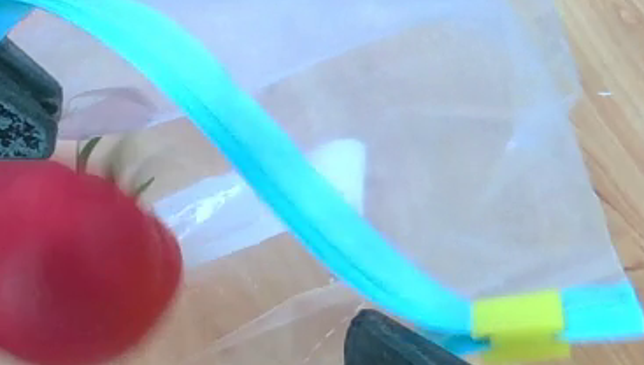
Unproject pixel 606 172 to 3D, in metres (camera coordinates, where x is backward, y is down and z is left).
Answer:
(-0.423, -0.004, -0.140)

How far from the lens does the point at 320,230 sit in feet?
0.440

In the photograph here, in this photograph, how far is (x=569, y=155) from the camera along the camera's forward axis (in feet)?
1.396

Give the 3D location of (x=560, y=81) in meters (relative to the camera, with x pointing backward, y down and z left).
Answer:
(-0.439, -0.052, -0.122)

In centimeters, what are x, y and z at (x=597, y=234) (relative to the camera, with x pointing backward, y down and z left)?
(-41.1, 2.7, -13.3)

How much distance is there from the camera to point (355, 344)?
0.143 meters

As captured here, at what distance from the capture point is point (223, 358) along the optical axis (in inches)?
15.19

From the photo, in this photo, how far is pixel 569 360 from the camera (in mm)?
390

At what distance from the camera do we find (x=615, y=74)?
44.2 cm

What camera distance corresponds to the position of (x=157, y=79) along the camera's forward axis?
129 mm

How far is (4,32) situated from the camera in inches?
5.13

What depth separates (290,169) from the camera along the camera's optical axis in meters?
0.134
